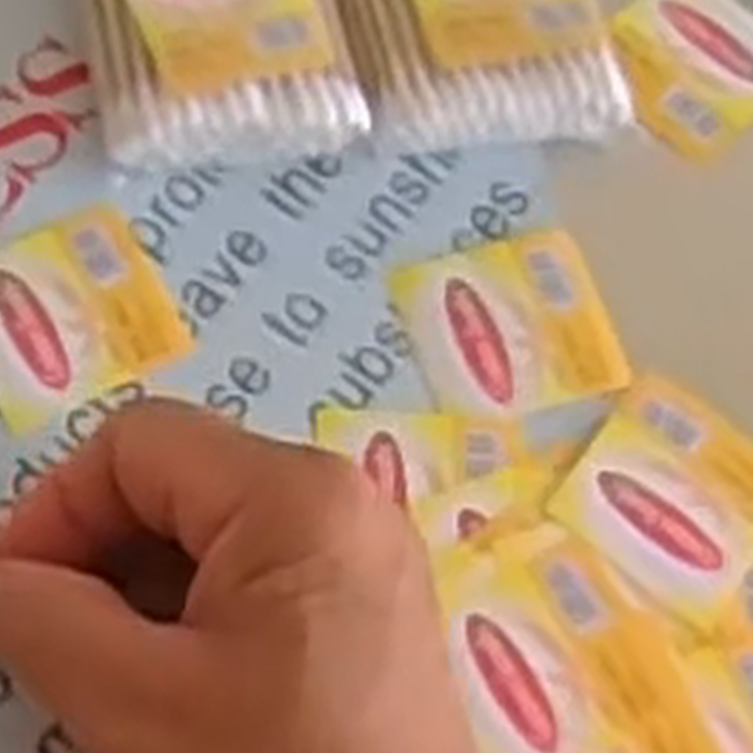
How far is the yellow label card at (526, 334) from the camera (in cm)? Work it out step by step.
Opposite edges: (416, 356), (604, 301)
True size ≈ 4.2 cm
Size in pixels = √((604 - 416)² + (356 - 301)²) = 196 px
Focal length ≈ 2030 px
Depth = focal length × true size / size in pixels = 2030 × 4.2 / 196 = 43.5 cm
